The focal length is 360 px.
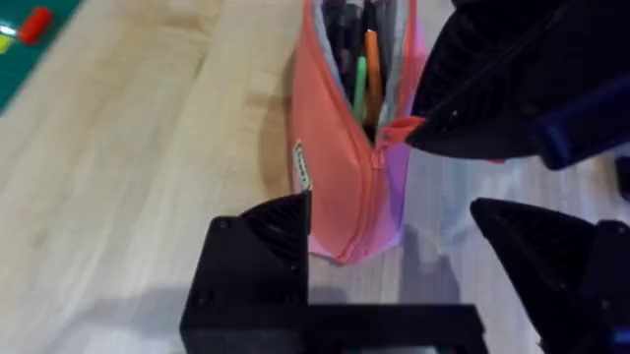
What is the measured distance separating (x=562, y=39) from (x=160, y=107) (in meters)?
0.269

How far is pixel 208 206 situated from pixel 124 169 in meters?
0.067

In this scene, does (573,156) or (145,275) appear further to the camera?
(145,275)

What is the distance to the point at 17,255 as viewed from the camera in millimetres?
232

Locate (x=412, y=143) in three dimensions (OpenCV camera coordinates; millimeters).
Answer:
(49, -18, 173)

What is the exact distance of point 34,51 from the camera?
0.287 m

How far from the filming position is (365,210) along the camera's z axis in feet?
0.675

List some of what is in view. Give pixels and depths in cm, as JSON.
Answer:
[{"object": "green board", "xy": [21, 48], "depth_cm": 28.6}, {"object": "bag", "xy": [344, 156], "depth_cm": 20.2}]

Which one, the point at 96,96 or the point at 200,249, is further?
the point at 96,96

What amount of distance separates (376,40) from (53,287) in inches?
11.38

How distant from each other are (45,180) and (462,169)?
1.081 ft

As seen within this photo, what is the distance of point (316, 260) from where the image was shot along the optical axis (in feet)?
0.872

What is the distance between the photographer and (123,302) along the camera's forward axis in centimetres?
23.2

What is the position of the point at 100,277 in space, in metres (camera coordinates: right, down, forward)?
(-0.139, 0.064, 0.235)

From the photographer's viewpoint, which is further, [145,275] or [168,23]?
[168,23]

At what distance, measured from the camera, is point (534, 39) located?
0.130 m

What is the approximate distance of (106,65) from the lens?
297mm

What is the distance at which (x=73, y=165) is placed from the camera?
10.26 inches
